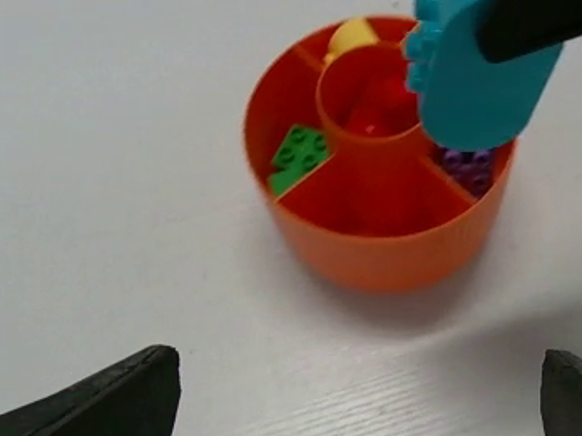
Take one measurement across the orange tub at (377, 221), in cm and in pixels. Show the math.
Real span ≈ 16.0 cm
Edge pixels: (285, 51), (460, 267)
Span in the image = √((460 - 285)² + (267 - 51)²) = 278 px
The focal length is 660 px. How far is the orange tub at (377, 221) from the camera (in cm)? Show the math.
Depth = focal length × real span / span in the image = 660 × 16.0 / 278 = 38.0 cm
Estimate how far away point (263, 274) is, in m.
0.427
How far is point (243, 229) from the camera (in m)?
0.441
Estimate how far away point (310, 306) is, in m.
0.417
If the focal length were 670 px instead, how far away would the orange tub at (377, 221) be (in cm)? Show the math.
Depth = focal length × real span / span in the image = 670 × 16.0 / 278 = 38.6 cm
